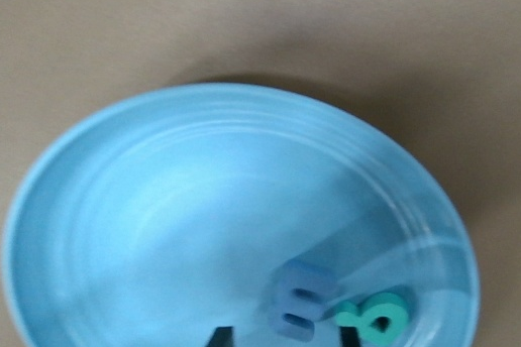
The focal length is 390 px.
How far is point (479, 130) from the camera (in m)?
0.153
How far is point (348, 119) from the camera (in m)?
0.130
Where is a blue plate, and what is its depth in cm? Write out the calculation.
Pixel: (155, 223)
Edge pixels: (3, 260), (474, 260)
Size in pixels = 474 - 3 = 471 px
Real size ~ 18.6 cm
Depth = focal length * real size / size in pixels = 390 * 18.6 / 471 = 15.4 cm
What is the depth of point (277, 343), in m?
0.190
